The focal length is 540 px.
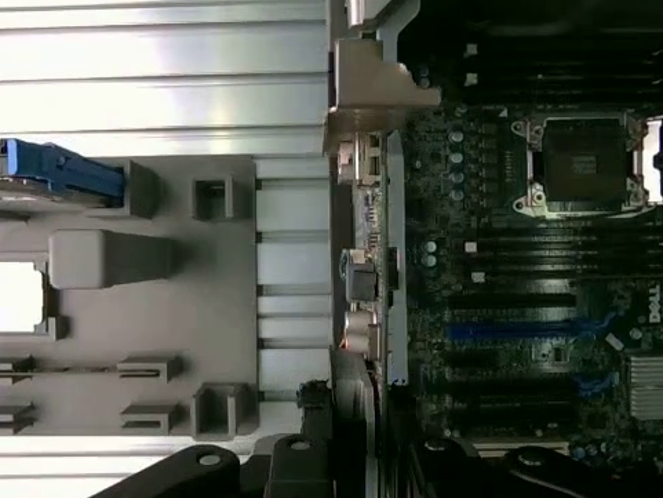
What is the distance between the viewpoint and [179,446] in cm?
40.4

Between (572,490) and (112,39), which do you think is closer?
(572,490)

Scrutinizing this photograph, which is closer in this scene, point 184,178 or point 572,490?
point 572,490

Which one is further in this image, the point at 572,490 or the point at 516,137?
the point at 516,137

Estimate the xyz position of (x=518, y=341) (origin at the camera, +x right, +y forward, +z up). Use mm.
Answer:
(133, 385, -65)

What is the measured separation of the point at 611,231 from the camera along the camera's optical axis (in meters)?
0.384

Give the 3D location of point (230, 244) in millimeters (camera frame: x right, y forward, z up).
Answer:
(-75, 402, 3)

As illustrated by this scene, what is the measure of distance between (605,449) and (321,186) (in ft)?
0.910

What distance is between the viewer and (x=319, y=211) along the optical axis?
0.404 metres

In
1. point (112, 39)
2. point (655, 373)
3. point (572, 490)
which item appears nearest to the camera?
point (572, 490)

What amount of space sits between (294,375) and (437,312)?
11.6cm

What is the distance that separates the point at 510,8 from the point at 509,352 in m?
0.232

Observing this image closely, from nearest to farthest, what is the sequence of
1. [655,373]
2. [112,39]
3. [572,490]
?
[572,490], [655,373], [112,39]

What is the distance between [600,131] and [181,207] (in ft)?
1.009

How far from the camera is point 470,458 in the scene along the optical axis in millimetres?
107

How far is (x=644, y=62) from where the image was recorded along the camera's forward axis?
1.250ft

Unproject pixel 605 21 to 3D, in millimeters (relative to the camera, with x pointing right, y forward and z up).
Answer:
(185, 364, 154)

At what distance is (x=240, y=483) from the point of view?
101 mm

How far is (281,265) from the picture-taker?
40.6 centimetres

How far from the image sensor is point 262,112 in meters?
0.406

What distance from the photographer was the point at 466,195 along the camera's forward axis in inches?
15.18

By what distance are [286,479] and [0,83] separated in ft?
1.435

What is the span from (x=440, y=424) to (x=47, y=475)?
29.8 cm
